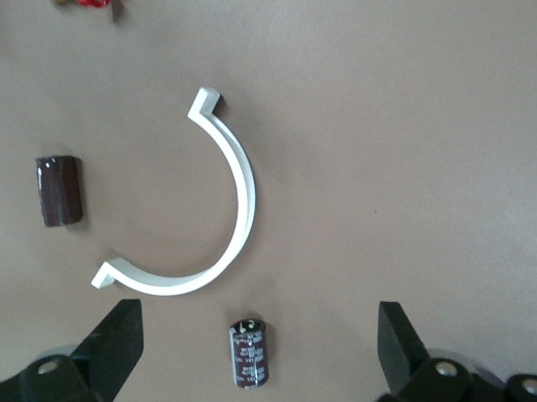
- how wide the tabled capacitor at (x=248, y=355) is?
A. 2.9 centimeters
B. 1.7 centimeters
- A.
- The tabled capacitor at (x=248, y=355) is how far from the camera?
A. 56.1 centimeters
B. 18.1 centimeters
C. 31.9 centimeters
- C.
